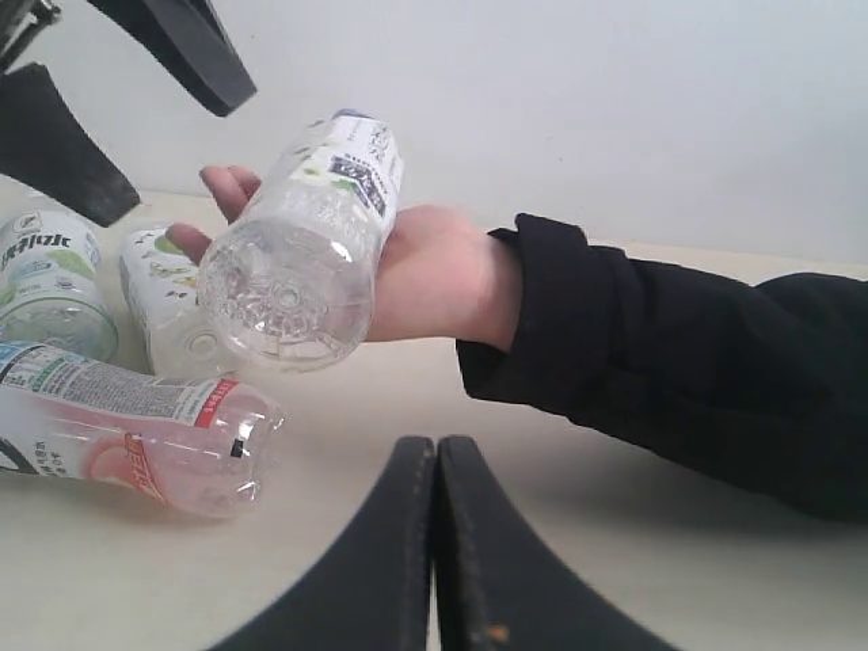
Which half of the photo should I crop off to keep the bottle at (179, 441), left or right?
right
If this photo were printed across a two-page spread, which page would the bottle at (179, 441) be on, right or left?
left
